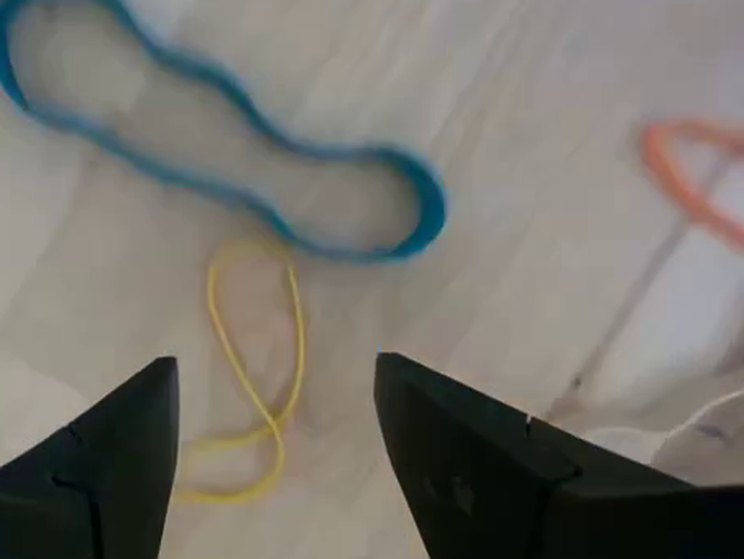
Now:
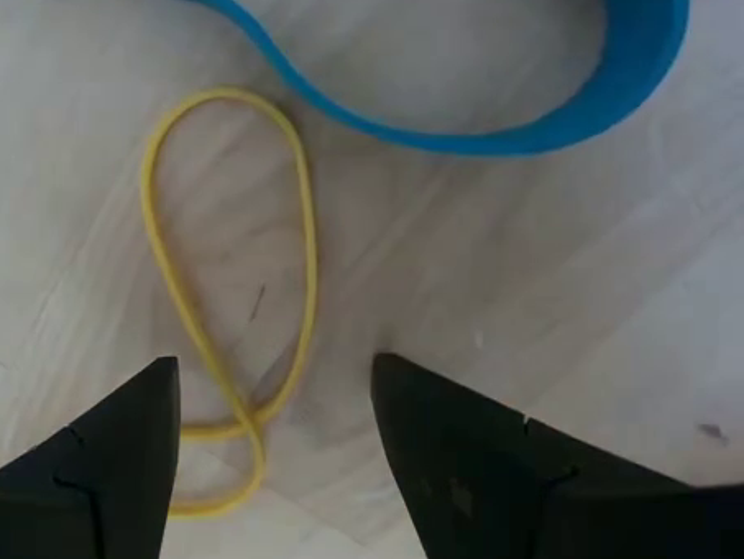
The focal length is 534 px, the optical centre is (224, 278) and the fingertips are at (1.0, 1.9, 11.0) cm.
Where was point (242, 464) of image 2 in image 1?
[267, 457]
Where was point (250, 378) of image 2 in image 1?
[270, 396]
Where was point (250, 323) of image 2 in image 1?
[268, 363]
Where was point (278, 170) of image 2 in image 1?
[278, 280]
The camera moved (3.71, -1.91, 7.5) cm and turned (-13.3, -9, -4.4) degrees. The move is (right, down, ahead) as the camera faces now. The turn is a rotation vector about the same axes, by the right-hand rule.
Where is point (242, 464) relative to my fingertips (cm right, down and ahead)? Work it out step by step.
Same point in image 1: (267, 457)
Lens distortion: small
Without the rotation = (267, 457) rotated by (13.3, 9, 4.4) degrees = (340, 335)
Parallax in y = 335 - 464 = -129 px
Pixels from centre = 335 - 278 = 57 px
Depth = (focal length * move down - pixels from centre * move ahead) / parallax = (534 * (-1.91) - 57 * 7.5) / (-129) = (-1019.94 - 427.5) / (-129) = -1447.44 / (-129) = 11.2 cm
Right of the camera = (x - centre x) * depth / focal length = (242 - 224) * 11.2 / 534 = 0.4 cm
Down from the camera = (y - centre y) * depth / focal length = (464 - 278) * 11.2 / 534 = 3.9 cm
From the fingertips = (right, down, depth) - fingertips = (0.4, 3.9, 11.2) - (1.0, 1.9, 11.0) = (-0.6, 2.0, 0.2) cm
Is that point where the fingertips would close? no
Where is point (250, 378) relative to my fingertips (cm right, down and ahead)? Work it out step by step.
Same point in image 1: (270, 396)
Lens distortion: small
Without the rotation = (270, 396) rotated by (13.3, 9, 4.4) degrees = (350, 278)
Parallax in x = 350 - 250 = 100 px
Pixels from centre = 350 - 224 = 126 px
Depth = (focal length * move right - pixels from centre * move ahead) / parallax = (534 * 3.71 - 126 * 7.5) / 100 = (1981.14 - 945) / 100 = 1036.14 / 100 = 10.4 cm
Right of the camera = (x - centre x) * depth / focal length = (250 - 224) * 10.4 / 534 = 0.5 cm
Down from the camera = (y - centre y) * depth / focal length = (378 - 278) * 10.4 / 534 = 1.9 cm
From the fingertips = (right, down, depth) - fingertips = (0.5, 1.9, 10.4) - (1.0, 1.9, 11.0) = (-0.5, 0.0, -0.6) cm
Is that point where the fingertips would close? yes
